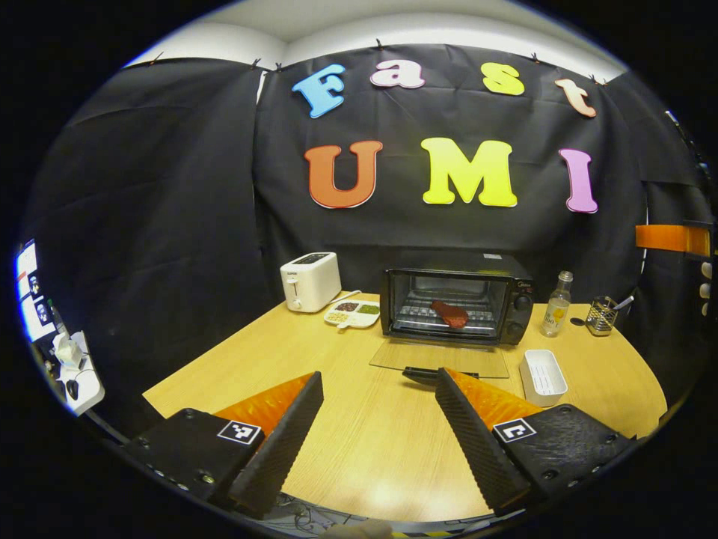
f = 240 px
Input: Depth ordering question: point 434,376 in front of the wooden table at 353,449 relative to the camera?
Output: Nope.
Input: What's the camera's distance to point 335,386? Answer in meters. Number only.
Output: 0.383
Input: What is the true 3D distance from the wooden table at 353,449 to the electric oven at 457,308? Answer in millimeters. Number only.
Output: 407
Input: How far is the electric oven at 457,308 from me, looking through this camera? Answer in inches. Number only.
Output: 20.2
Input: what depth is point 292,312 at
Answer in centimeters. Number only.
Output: 68.9
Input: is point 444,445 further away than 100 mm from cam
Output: Yep.
